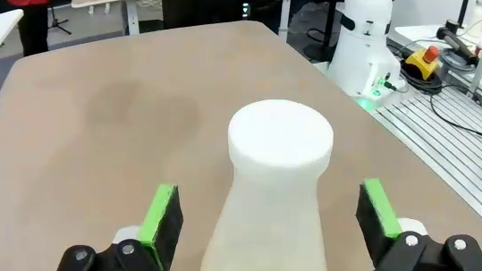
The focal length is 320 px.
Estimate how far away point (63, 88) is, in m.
0.476
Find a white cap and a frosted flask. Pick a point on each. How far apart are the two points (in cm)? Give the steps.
White cap: at (273, 133), depth ≈ 15.3 cm
Frosted flask: at (265, 250), depth ≈ 15.8 cm
Difference in the image plane ≈ 6.4 cm
Depth difference = 15.8 - 15.3 = 0.5 cm
Straight-line distance = √(difference in the image plane² + depth difference²) = √(6.4² + 0.5²) = 6.4 cm
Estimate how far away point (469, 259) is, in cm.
7.9
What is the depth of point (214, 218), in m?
0.300
